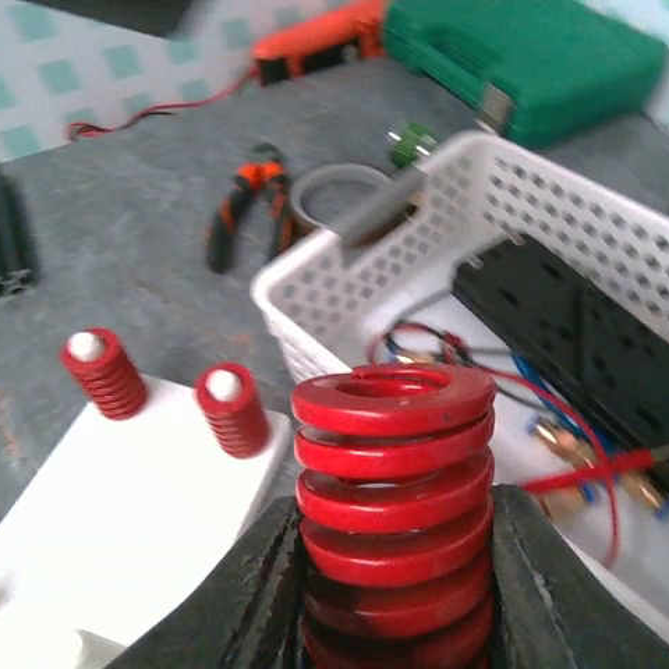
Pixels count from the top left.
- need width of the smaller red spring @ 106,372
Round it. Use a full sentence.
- To fit around the smaller red spring @ 106,372, the fingers should spread 1 inch.
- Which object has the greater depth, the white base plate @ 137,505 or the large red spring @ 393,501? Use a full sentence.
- Ranking the white base plate @ 137,505 and the large red spring @ 393,501 by depth, the farther comes out as the white base plate.
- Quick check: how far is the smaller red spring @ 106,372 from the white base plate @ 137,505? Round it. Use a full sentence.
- Measured point to point, the smaller red spring @ 106,372 and the white base plate @ 137,505 are 3 inches apart.
